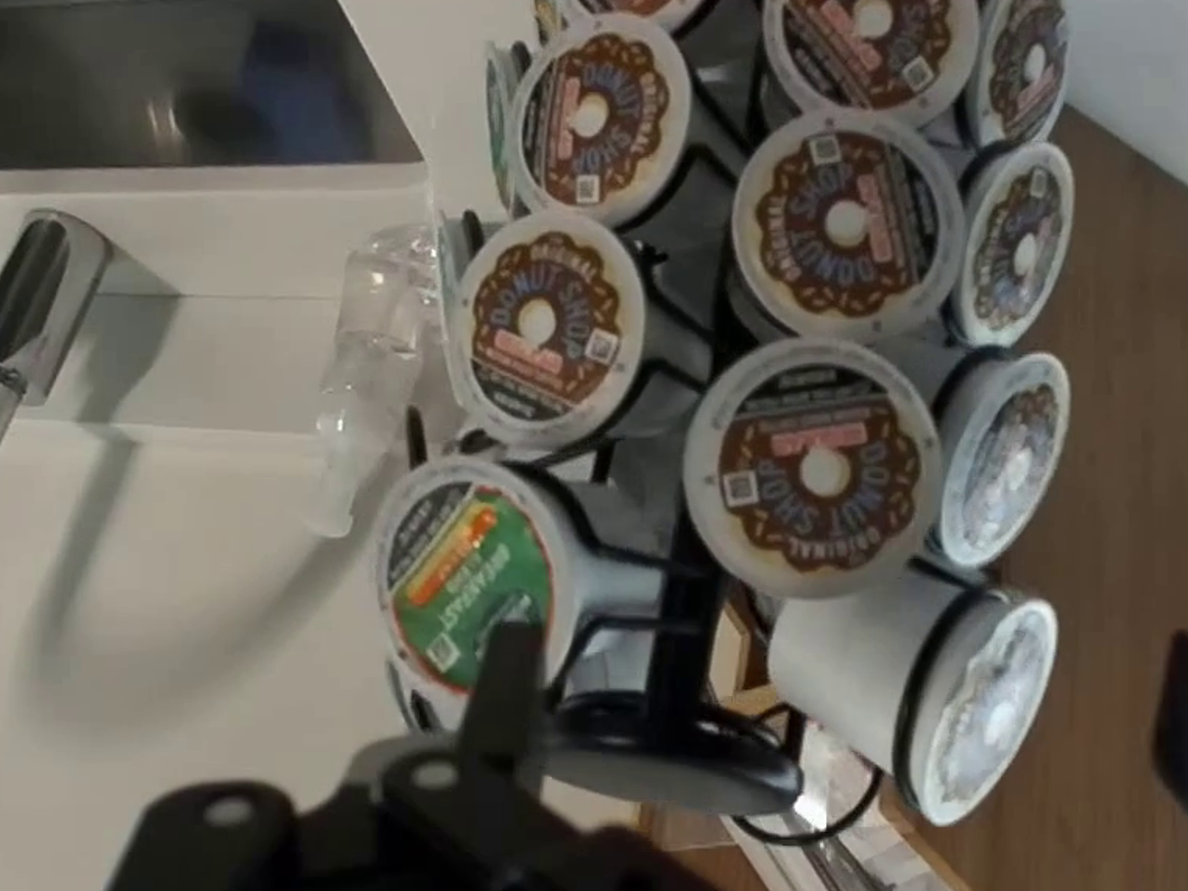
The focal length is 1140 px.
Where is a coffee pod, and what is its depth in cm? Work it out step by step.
Pixel: (914, 662)
Opposite edges: (848, 744), (979, 588)
Size in the image = √((979 − 848)² + (744 − 588)²) = 204 px
Real size ≈ 4.2 cm
Distance = focal length × real size / size in the image = 1140 × 4.2 / 204 = 23.5 cm
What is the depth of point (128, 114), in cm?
80.4
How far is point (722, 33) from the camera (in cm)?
28.6
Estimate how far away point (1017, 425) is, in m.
0.252
